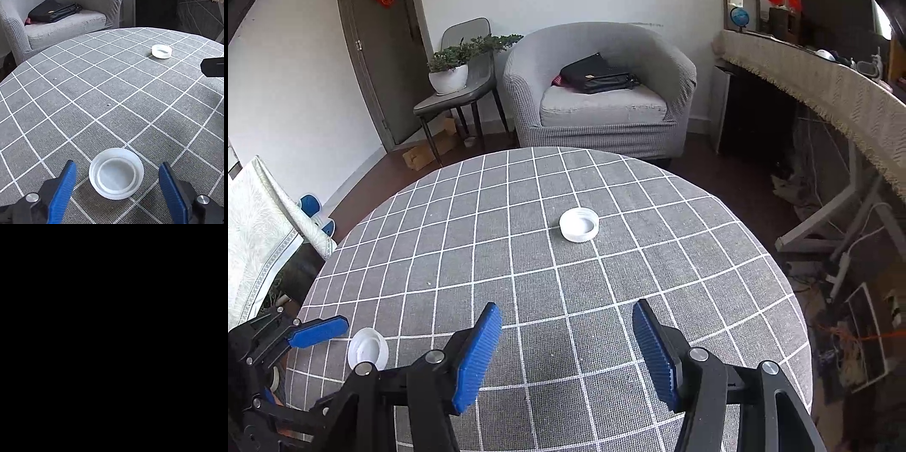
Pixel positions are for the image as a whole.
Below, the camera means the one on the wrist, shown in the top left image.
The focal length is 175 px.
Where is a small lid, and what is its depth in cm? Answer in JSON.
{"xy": [161, 50], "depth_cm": 25.1}
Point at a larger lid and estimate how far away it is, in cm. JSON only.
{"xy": [116, 176], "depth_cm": 11.7}
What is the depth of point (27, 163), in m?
0.141
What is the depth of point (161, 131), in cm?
15.8
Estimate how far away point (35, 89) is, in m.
0.211
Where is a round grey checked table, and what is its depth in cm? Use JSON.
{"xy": [89, 91], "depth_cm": 20.1}
